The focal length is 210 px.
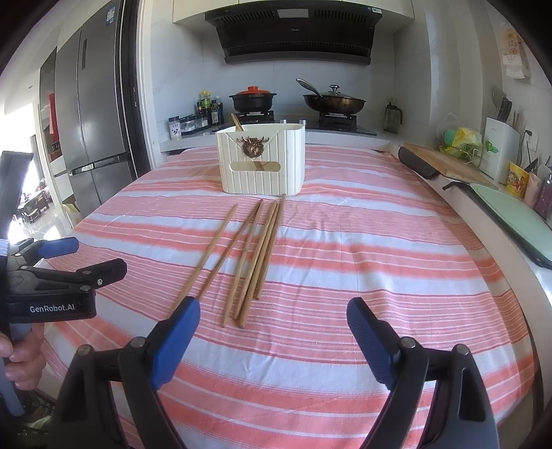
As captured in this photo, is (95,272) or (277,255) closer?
(95,272)

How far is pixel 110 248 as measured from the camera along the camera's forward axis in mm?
281

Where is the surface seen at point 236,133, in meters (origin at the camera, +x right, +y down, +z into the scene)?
(-0.063, -0.185, 0.338)

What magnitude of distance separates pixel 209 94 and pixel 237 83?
19.9 cm

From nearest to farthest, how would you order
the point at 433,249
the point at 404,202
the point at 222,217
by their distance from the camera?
the point at 433,249 → the point at 222,217 → the point at 404,202

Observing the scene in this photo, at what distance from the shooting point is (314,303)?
0.653 ft

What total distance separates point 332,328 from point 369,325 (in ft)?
0.329

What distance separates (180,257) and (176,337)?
0.653 feet

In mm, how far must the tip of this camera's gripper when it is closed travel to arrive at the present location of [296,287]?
93

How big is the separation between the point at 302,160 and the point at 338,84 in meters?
1.082

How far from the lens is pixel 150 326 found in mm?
172

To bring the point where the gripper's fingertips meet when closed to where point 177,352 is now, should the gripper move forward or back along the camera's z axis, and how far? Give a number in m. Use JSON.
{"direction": "back", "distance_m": 0.054}

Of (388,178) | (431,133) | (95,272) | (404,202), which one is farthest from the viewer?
(431,133)

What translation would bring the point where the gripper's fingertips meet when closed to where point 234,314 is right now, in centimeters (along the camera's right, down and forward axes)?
(-3.7, 3.5, 6.1)

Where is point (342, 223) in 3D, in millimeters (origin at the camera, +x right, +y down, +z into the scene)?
(107, -23, 311)

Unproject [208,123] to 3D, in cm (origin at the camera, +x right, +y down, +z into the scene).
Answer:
(-39.0, -70.2, 110.9)

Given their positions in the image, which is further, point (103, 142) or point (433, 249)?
point (103, 142)

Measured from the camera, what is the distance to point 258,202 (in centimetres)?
37.0

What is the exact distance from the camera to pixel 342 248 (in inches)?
10.46

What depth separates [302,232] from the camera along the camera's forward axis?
296 millimetres

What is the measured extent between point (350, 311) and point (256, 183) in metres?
0.326

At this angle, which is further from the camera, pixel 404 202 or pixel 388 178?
pixel 388 178

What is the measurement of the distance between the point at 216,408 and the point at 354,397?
0.336 ft

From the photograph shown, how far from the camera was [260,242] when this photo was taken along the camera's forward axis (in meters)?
0.273

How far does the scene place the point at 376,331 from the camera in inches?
3.06

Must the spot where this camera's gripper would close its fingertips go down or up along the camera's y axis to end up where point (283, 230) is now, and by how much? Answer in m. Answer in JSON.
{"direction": "up", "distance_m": 0.049}

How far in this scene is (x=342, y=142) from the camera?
0.736m
